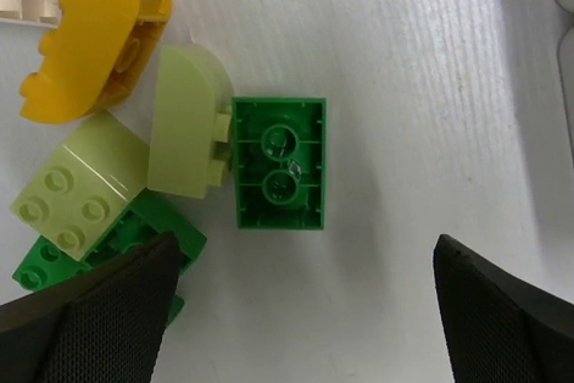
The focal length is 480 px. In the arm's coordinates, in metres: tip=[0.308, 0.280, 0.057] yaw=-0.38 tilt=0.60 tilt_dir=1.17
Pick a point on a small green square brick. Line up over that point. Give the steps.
Small green square brick: at (279, 143)
Where the gripper would land: (306, 219)
Offset right in the picture ≈ -0.009 m
Offset up in the picture ≈ 0.026 m
Picture right, in the arm's axes = (cos(yaw), sin(yaw)) = (cos(-0.38), sin(-0.38)) = (0.929, -0.371)
Picture up, in the arm's axes = (-sin(yaw), cos(yaw)) = (0.371, 0.929)
Move = offset right × picture right + offset up × picture up = -0.009 × (0.929, -0.371) + 0.026 × (0.371, 0.929) = (0.001, 0.027) m
Target = tip + move = (0.308, 0.280) + (0.001, 0.027) = (0.309, 0.307) m
Length of the move = √(0.001² + 0.027²) = 0.027 m
Lined up before the move (within 0.02 m)? 0.027 ≥ 0.02, so no
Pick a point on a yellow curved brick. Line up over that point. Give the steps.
Yellow curved brick: at (117, 9)
Where the gripper would land: (306, 219)
Offset right in the picture ≈ -0.056 m
Offset up in the picture ≈ 0.069 m
Picture right, in the arm's axes = (cos(yaw), sin(yaw)) = (cos(-0.38), sin(-0.38)) = (0.929, -0.371)
Picture up, in the arm's axes = (-sin(yaw), cos(yaw)) = (0.371, 0.929)
Move = offset right × picture right + offset up × picture up = -0.056 × (0.929, -0.371) + 0.069 × (0.371, 0.929) = (-0.026, 0.085) m
Target = tip + move = (0.308, 0.280) + (-0.026, 0.085) = (0.282, 0.365) m
Length of the move = √((-0.026)² + 0.085²) = 0.089 m
Lined up before the move (within 0.02 m)? 0.089 ≥ 0.02, so no
